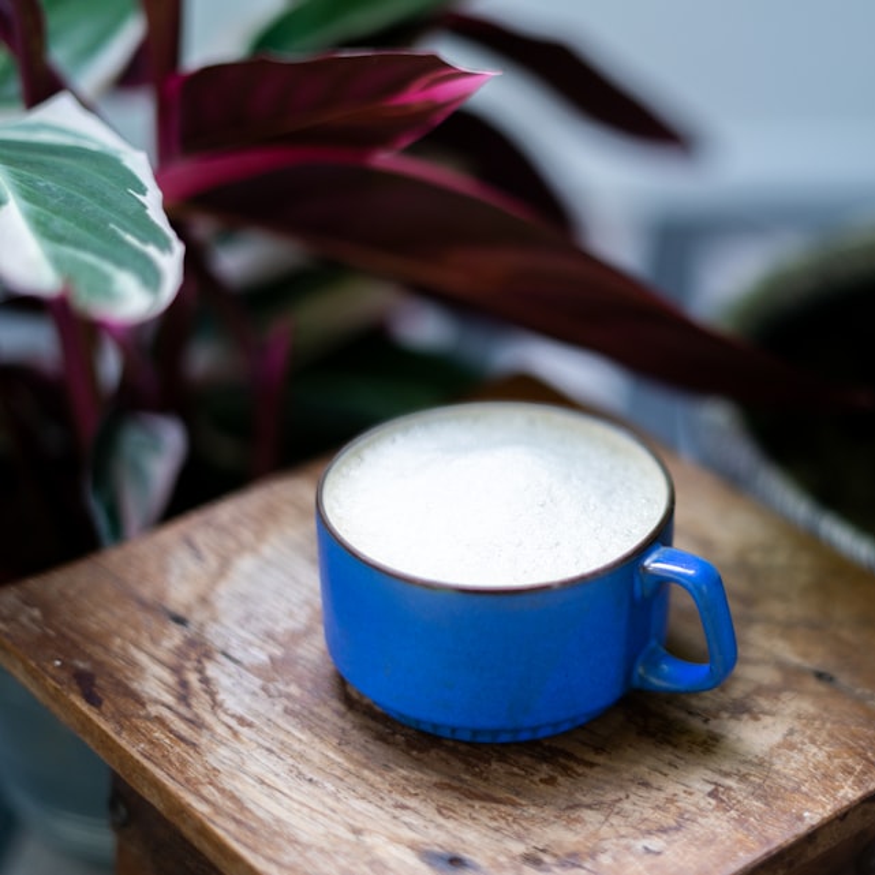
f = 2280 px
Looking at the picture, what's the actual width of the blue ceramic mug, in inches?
3

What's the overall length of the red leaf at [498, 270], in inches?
8

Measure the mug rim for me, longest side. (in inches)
4

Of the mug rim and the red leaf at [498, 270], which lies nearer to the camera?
mug rim

